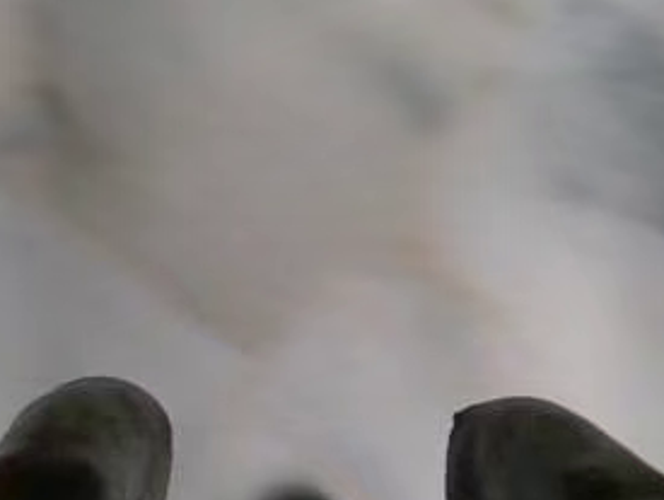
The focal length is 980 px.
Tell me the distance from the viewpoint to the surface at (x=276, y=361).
64 centimeters.
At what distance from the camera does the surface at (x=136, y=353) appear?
64 centimeters.
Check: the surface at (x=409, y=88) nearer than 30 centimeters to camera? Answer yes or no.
No.
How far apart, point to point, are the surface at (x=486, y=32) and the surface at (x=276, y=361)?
26 centimeters.
